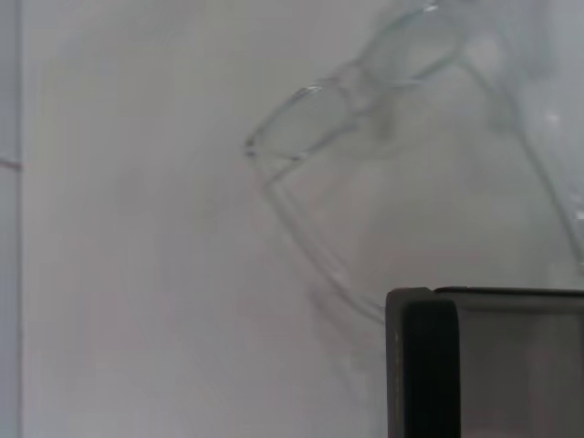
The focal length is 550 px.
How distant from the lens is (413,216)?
1.039ft

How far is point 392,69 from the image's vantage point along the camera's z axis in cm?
34.4

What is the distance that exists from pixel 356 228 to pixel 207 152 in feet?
0.432

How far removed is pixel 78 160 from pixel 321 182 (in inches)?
8.95

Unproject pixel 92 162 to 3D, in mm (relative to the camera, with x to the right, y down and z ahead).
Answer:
(-158, -49, 456)

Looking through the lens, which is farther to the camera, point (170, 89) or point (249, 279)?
point (170, 89)

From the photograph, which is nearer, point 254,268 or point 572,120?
point 572,120

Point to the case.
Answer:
(428,364)

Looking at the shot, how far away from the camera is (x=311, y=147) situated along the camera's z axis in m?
0.360

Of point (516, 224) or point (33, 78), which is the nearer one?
point (516, 224)

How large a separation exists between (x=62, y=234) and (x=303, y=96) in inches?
9.07

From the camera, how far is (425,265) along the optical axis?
1.012 feet

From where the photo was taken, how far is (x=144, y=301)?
15.69 inches

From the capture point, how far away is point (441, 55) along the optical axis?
0.331 meters

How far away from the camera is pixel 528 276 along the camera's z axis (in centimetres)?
28.4

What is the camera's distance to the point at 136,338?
395 millimetres

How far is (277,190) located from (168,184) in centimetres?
9.5

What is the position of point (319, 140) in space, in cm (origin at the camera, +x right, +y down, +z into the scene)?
(2.2, -5.2, 35.8)

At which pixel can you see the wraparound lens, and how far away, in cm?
(366, 77), 35.2 cm
